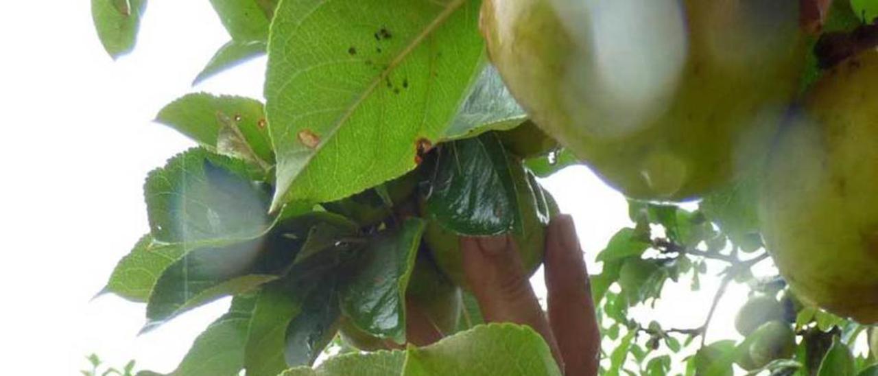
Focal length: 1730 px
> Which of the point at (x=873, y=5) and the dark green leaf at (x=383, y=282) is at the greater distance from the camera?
The more distant is the dark green leaf at (x=383, y=282).
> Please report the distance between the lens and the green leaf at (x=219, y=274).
Close to 81.6 centimeters.
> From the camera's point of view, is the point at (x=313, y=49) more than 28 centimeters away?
Yes.
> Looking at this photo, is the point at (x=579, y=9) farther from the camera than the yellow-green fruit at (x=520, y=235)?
No.
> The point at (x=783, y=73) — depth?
About 58.1 centimeters.
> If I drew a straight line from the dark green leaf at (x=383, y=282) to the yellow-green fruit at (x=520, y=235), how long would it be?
About 9.1 centimeters, straight-line.
